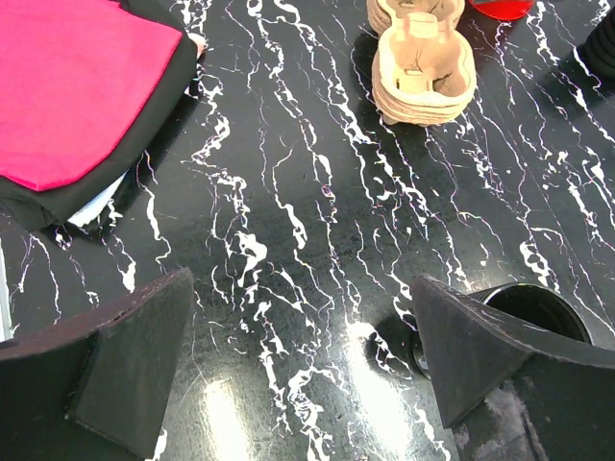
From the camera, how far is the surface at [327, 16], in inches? 19.7 in.
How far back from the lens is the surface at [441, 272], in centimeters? 40.9 cm.
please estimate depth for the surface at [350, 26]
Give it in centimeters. 50.0 cm.
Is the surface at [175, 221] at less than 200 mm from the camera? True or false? False.
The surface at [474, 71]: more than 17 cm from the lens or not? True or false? True.
